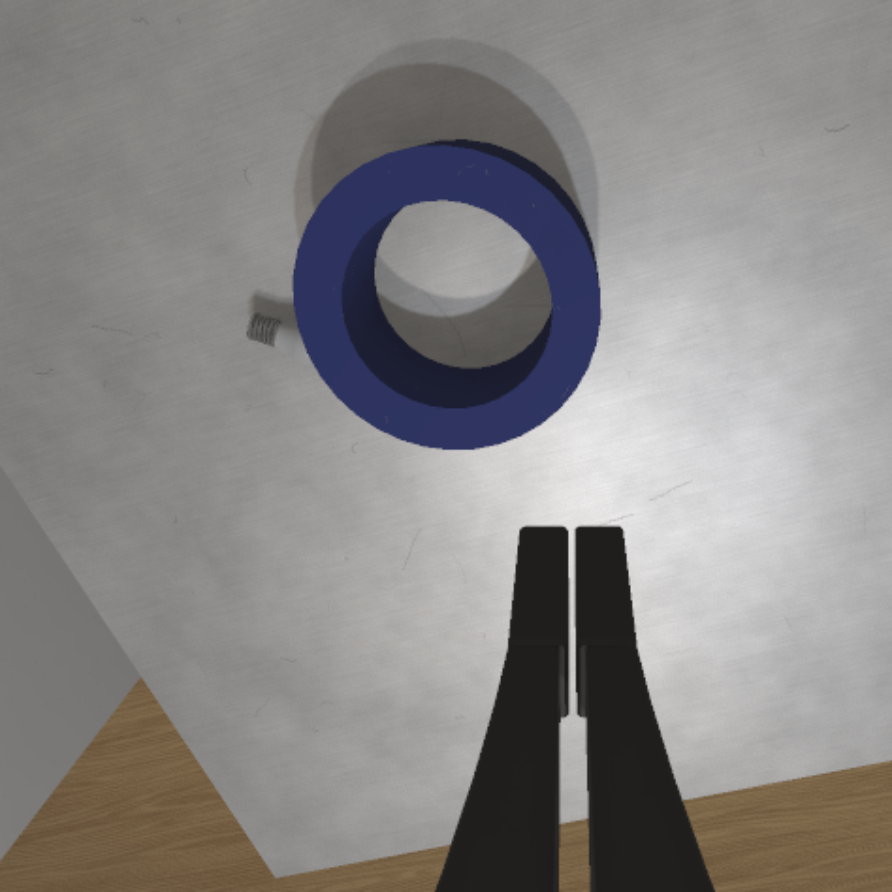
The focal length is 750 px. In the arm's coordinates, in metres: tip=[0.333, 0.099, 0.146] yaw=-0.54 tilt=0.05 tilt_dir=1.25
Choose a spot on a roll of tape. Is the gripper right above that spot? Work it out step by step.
Roll of tape: at (377, 350)
Where the gripper would land: (574, 291)
Error right in the picture ≈ -0.078 m
Error up in the picture ≈ -0.027 m
Picture right, in the arm's axes = (cos(yaw), sin(yaw)) = (cos(-0.54), sin(-0.54)) = (0.858, -0.514)
Picture up, in the arm's axes = (-sin(yaw), cos(yaw)) = (0.514, 0.858)
Move = error right × picture right + error up × picture up = -0.078 × (0.858, -0.514) + (-0.027) × (0.514, 0.858) = (-0.081, 0.017) m
Target = tip + move = (0.333, 0.099) + (-0.081, 0.017) = (0.252, 0.116) m
Distance to move = √((-0.081)² + 0.017²) = 0.083 m
Lined up (within 0.02 m)? 0.083 ≥ 0.02, so no
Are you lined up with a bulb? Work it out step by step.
Bulb: at (279, 337)
Where the gripper would land: (574, 291)
Error right in the picture ≈ -0.122 m
Error up in the picture ≈ -0.026 m
Picture right, in the arm's axes = (cos(yaw), sin(yaw)) = (cos(-0.54), sin(-0.54)) = (0.858, -0.514)
Picture up, in the arm's axes = (-sin(yaw), cos(yaw)) = (0.514, 0.858)
Move = error right × picture right + error up × picture up = -0.122 × (0.858, -0.514) + (-0.026) × (0.514, 0.858) = (-0.118, 0.040) m
Target = tip + move = (0.333, 0.099) + (-0.118, 0.040) = (0.215, 0.139) m
Distance to move = √((-0.118)² + 0.040²) = 0.125 m
Lined up (within 0.02 m)? 0.125 ≥ 0.02, so no
